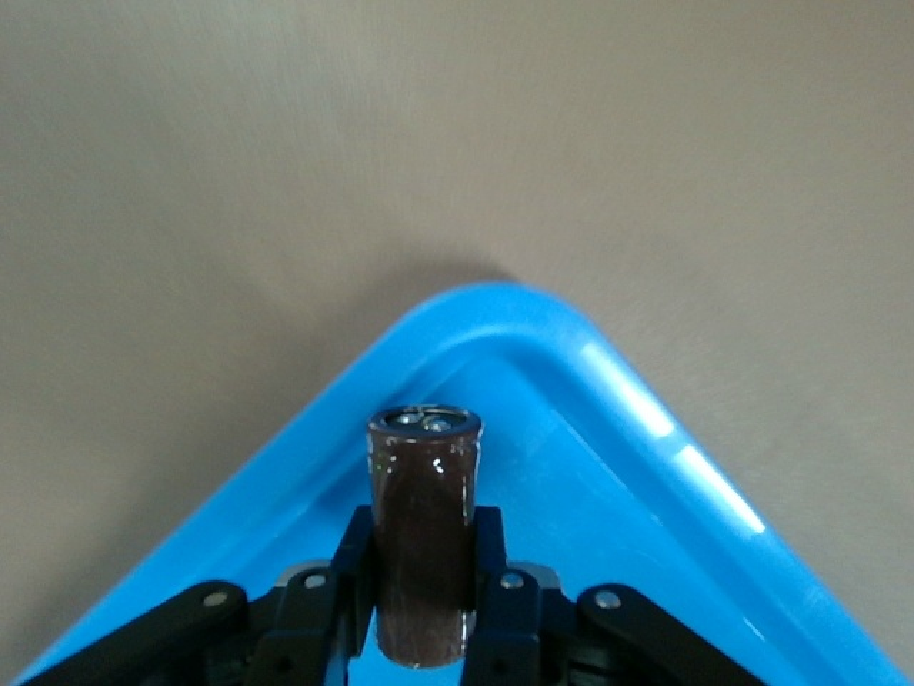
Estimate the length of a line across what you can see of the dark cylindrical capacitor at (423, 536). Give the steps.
Actual size ≈ 2.4 cm
Opposite edges: (374, 536), (473, 536)
Size in pixels = 473 - 374 = 99 px
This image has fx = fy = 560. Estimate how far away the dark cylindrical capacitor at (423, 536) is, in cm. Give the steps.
Distance from the camera = focal length * actual size / size in pixels = 560 * 2.4 / 99 = 13.6 cm
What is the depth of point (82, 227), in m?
0.165
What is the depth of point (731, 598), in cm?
18.4
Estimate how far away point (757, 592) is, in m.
0.162
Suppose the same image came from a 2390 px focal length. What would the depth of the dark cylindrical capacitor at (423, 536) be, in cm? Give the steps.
Distance from the camera = focal length * actual size / size in pixels = 2390 * 2.4 / 99 = 57.9 cm
